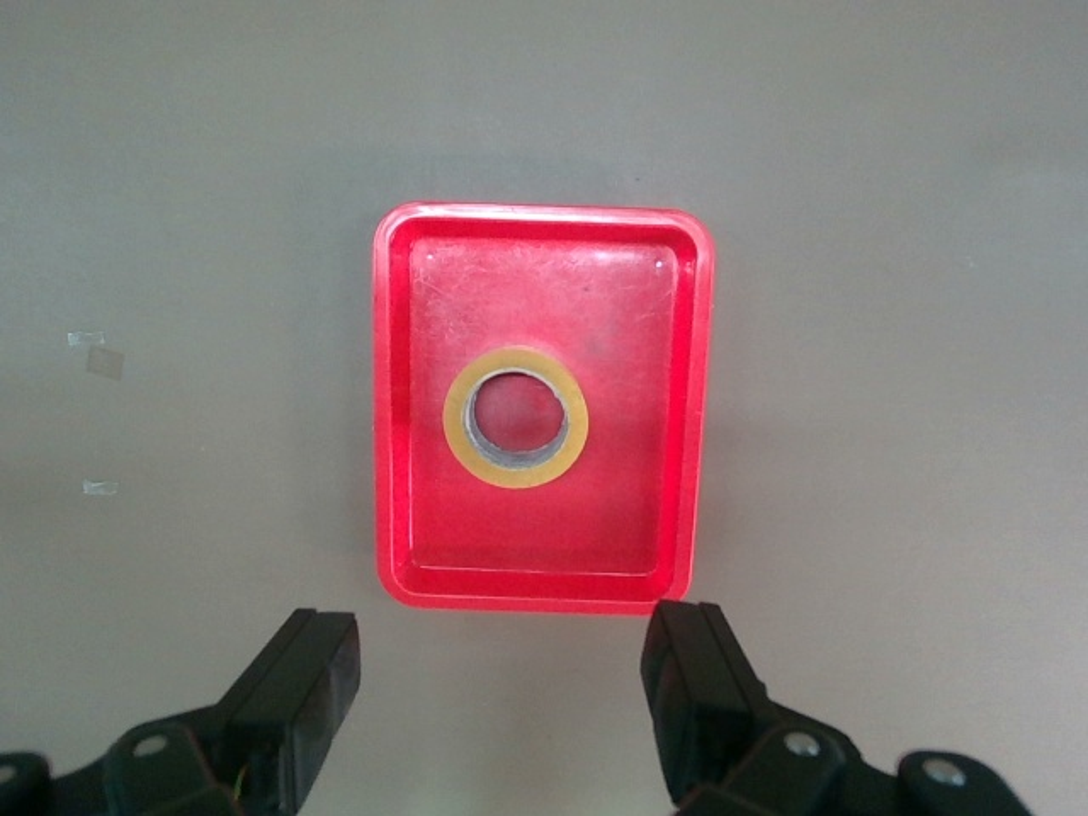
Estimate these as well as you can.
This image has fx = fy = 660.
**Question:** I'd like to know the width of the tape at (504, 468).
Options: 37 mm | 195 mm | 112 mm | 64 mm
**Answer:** 112 mm

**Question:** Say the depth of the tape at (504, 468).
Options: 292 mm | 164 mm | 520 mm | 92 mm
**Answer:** 520 mm

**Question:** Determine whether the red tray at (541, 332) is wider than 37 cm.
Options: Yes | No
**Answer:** No

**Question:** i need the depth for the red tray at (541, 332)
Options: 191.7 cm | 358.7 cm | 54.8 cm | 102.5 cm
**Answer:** 54.8 cm

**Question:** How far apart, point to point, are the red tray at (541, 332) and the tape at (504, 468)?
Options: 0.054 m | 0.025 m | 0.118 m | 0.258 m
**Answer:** 0.118 m

